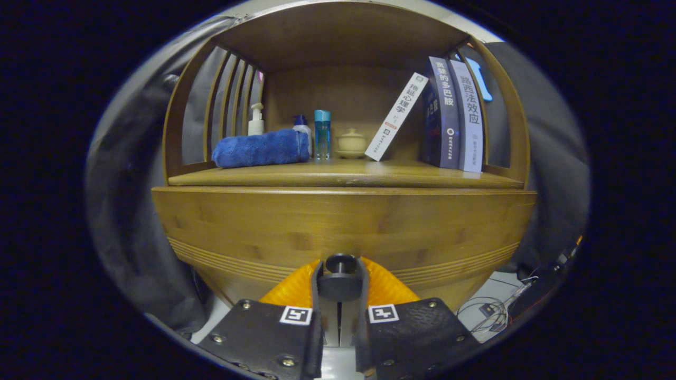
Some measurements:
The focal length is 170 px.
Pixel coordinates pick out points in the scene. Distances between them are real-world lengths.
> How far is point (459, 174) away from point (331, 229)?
roughly 6.9 inches
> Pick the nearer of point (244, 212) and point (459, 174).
point (244, 212)
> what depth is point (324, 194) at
roughly 5.3 inches
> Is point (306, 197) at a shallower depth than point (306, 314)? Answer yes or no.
no
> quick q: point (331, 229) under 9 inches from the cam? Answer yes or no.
yes
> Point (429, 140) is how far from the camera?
roughly 12.7 inches
